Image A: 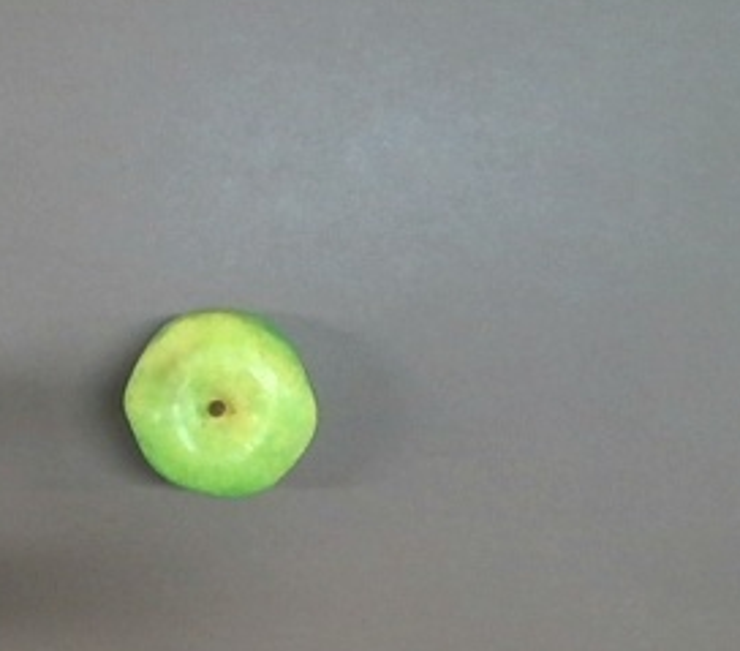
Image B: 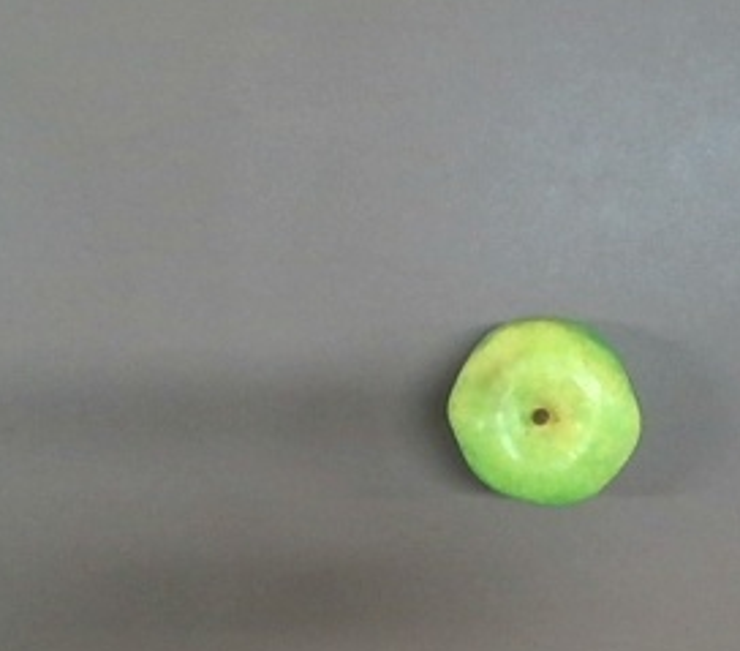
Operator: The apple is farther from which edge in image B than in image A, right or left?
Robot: Left
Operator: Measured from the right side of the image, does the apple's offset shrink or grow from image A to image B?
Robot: Shrink
